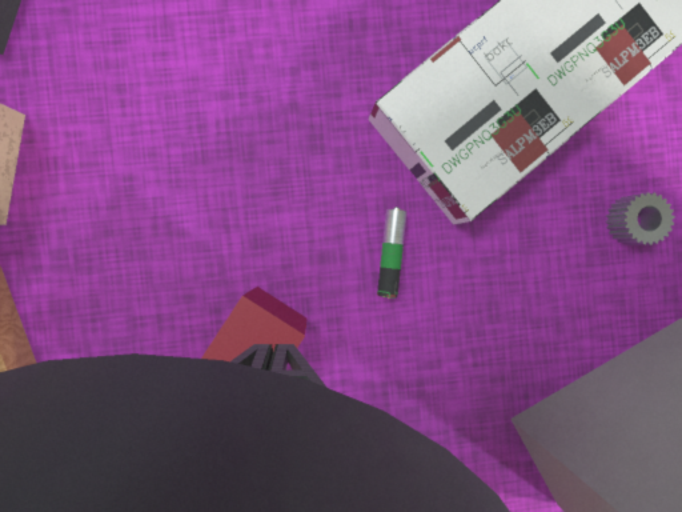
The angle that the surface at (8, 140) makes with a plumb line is 0 deg.
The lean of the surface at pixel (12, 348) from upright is 0 deg.
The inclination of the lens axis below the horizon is 87 deg.
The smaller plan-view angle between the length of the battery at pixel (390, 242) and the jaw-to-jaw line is 84 deg.
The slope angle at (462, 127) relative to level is 0 deg.
